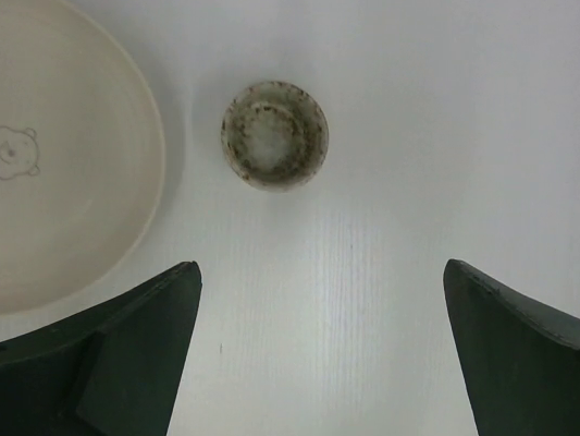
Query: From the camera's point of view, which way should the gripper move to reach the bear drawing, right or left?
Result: left
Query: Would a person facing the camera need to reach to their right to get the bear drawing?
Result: yes
